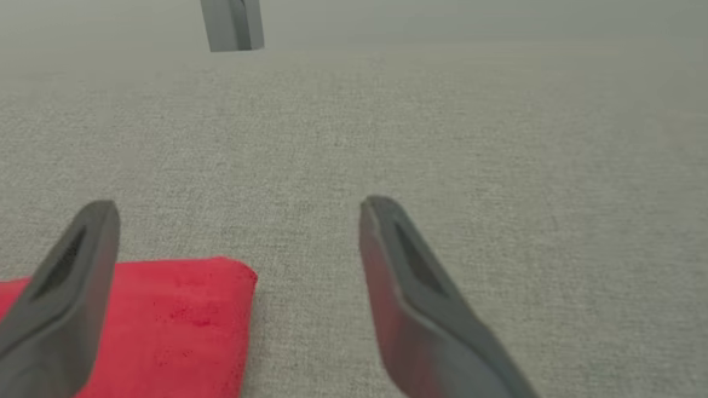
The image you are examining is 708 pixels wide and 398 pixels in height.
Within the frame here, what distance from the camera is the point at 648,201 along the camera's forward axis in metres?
0.268

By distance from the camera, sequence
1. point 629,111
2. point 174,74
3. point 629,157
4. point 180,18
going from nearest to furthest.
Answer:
1. point 629,157
2. point 629,111
3. point 174,74
4. point 180,18

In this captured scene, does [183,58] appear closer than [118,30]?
Yes

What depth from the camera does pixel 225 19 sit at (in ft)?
2.310

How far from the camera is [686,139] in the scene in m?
0.304

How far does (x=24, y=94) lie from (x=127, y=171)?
0.157 metres

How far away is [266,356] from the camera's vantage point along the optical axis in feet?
0.660

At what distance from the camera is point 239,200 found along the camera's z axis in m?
0.266

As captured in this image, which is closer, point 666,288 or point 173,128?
point 666,288

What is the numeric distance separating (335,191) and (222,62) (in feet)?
0.601

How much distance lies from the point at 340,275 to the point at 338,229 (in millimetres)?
26

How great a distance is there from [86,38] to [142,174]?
20.92 inches

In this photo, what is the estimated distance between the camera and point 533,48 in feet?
1.330

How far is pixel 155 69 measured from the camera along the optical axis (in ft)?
1.325

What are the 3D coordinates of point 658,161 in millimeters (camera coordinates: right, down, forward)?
(131, -17, 291)

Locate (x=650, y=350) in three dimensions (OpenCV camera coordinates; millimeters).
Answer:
(91, 47, 211)

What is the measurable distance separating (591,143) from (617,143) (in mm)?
11

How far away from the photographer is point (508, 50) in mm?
404

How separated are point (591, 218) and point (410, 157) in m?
0.078

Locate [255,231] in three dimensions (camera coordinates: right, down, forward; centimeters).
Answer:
(-4.1, 1.4, 24.9)

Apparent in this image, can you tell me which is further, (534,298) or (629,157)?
(629,157)

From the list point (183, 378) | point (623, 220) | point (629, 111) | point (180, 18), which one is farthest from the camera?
point (180, 18)

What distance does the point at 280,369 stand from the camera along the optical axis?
0.198 meters
